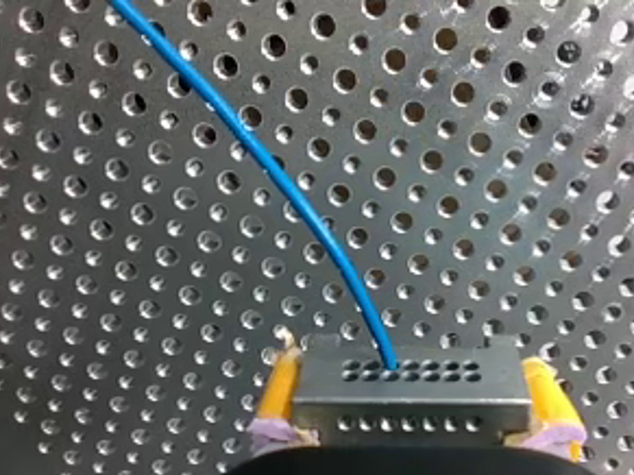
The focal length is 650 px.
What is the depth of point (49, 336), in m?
0.300
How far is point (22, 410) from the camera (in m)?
0.319
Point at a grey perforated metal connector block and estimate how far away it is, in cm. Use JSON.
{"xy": [449, 399], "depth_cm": 11.1}
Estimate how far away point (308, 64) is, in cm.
24.8
